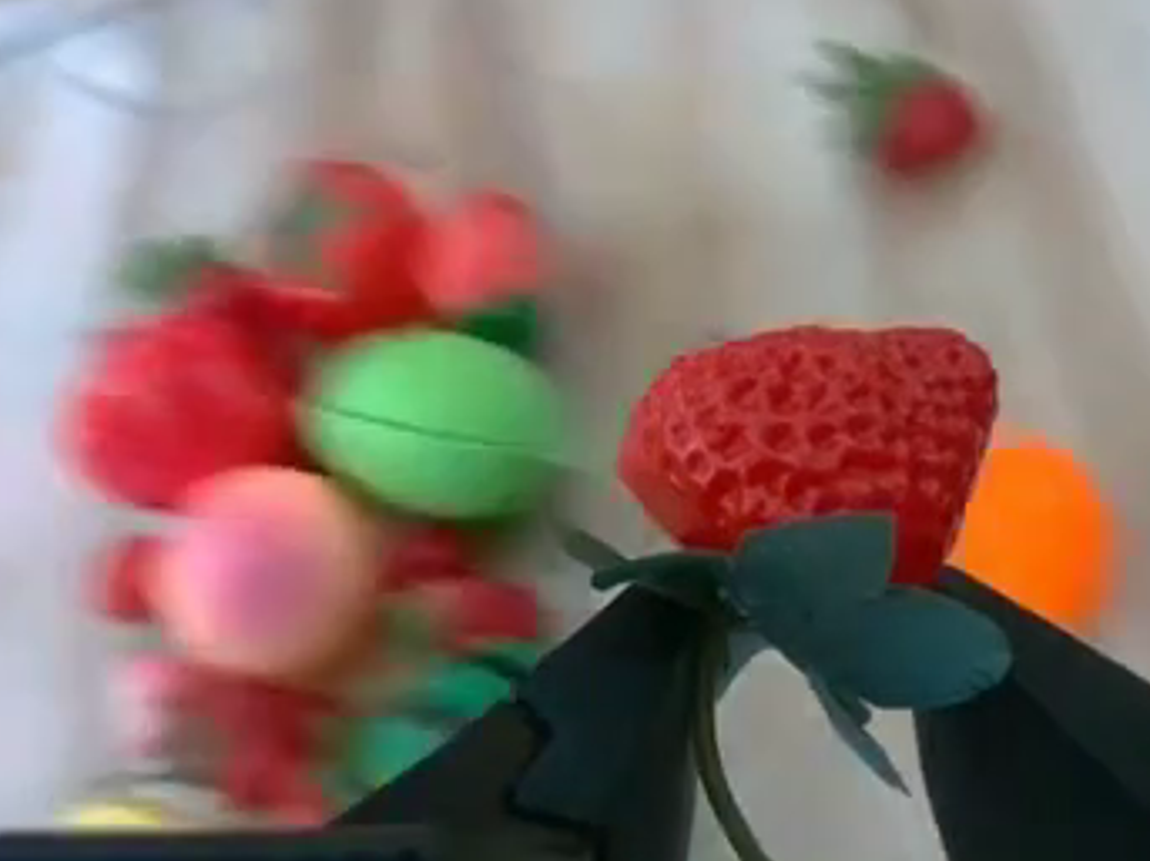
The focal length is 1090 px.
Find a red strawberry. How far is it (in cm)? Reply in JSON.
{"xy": [179, 413], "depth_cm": 27.7}
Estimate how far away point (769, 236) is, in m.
0.325
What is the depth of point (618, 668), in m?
0.079
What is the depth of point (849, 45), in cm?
35.5
